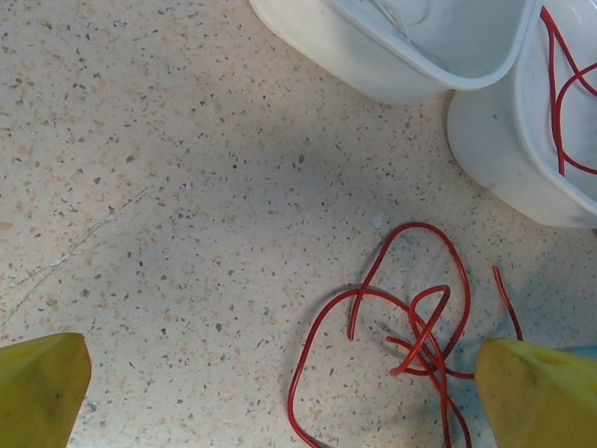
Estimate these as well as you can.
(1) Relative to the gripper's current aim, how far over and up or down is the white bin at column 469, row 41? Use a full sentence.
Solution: The lateral and vertical move bringing the gripper in line with the white bin at column 469, row 41 is 11.7 cm to the right and 5.9 cm up.
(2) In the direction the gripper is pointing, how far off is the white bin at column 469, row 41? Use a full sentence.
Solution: Counting only the direction the gripper points, the white bin at column 469, row 41 is ahead of the jaw tips by 20.3 cm.
